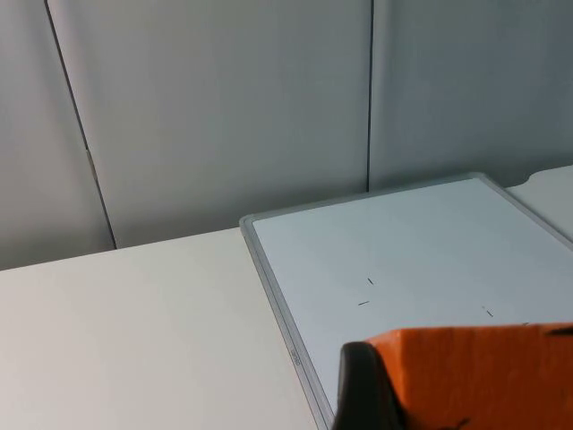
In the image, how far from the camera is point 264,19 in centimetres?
69.1

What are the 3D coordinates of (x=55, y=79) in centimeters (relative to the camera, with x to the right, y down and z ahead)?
(-28.3, -17.7, 67.1)

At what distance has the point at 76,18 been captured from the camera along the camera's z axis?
2.106 feet

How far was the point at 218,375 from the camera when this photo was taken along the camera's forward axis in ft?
1.829

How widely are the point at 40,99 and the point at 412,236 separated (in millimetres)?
502

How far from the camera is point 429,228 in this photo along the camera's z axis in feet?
2.457

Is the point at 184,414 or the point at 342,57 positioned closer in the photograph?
the point at 184,414

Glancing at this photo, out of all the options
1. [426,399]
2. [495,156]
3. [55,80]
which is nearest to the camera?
[426,399]

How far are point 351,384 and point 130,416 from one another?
0.483m

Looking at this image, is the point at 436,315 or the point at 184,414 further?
the point at 436,315

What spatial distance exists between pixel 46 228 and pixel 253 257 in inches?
11.78

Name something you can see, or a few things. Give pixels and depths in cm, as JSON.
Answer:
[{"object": "orange cube", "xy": [474, 371], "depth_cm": 10.6}, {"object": "grey partition wall", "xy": [225, 117], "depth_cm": 74.8}, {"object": "whiteboard", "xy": [403, 260], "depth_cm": 69.2}]

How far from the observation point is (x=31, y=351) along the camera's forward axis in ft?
1.975

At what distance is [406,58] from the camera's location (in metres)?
0.762

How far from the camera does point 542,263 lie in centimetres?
67.1

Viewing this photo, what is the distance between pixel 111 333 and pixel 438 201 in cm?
48.5

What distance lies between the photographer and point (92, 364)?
1.907 feet

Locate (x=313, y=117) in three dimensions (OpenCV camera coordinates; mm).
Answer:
(35, -152, 778)
